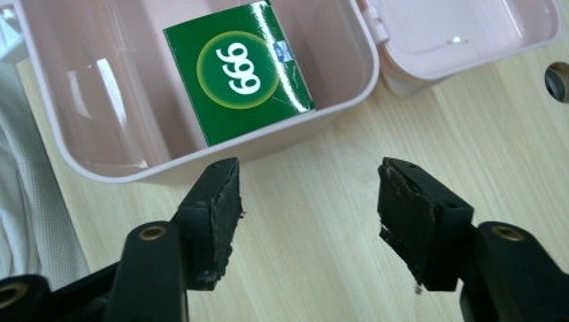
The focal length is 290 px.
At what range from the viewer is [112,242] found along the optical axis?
0.238m

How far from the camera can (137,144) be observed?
0.241 metres

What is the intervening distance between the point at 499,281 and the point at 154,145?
250 mm

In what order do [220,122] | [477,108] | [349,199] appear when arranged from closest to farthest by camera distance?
[220,122] < [349,199] < [477,108]

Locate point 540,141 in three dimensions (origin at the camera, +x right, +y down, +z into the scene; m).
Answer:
(0.276, -0.021, 0.312)

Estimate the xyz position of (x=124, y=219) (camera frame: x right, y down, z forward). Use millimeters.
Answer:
(-133, 49, 242)

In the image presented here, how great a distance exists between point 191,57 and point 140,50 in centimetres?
10.3

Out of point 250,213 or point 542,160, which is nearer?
point 250,213

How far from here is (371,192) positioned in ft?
0.906

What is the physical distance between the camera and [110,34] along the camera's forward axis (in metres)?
0.256

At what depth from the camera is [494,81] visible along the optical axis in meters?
0.313

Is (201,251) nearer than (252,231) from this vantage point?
Yes

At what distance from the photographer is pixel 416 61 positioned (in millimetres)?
181

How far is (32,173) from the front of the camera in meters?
0.284

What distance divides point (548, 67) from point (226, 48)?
366 mm

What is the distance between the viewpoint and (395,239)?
0.090m

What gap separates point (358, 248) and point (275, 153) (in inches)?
4.57
